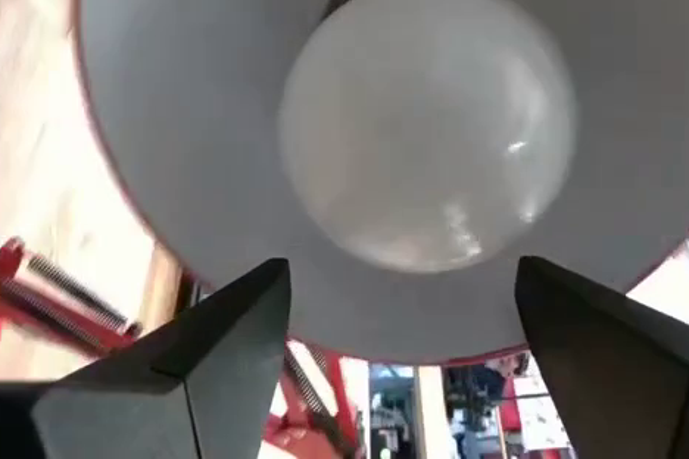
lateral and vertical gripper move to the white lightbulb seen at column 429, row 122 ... right by 4 millimetres, up by 35 millimetres
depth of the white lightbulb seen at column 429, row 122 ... 101 millimetres
